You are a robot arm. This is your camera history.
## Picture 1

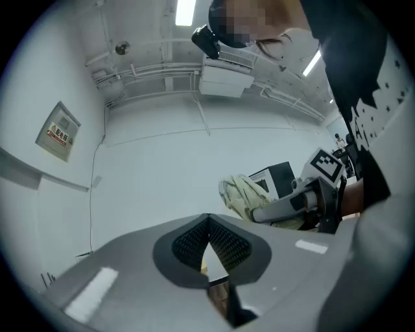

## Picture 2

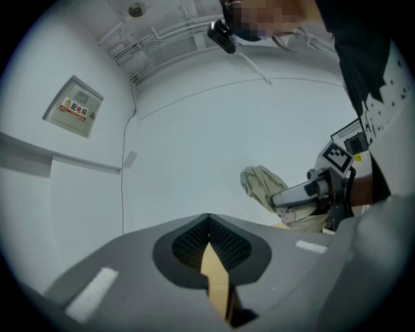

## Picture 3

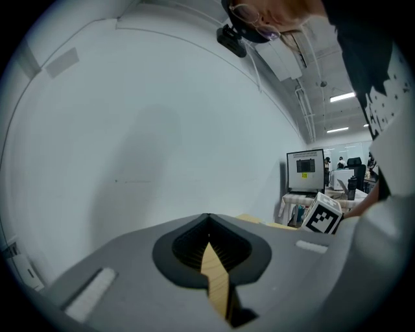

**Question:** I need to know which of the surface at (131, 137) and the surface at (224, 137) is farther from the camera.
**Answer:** The surface at (224, 137) sits farther back.

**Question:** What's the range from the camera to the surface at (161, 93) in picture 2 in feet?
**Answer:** 3.6 feet or so.

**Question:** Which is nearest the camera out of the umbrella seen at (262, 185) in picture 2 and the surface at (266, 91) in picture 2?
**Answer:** I'd say the umbrella seen at (262, 185) in picture 2.

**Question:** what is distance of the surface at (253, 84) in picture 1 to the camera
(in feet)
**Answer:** It's roughly 5.3 feet from the lens.

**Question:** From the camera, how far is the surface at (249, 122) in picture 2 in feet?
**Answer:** 2.6 feet from the camera.

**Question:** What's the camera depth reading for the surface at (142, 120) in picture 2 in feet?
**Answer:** Estimated at 3.5 feet.

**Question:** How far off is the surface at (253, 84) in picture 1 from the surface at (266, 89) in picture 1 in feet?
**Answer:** roughly 1.3 feet

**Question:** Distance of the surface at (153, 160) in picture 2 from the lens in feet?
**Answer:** Depth: 3.0 feet.

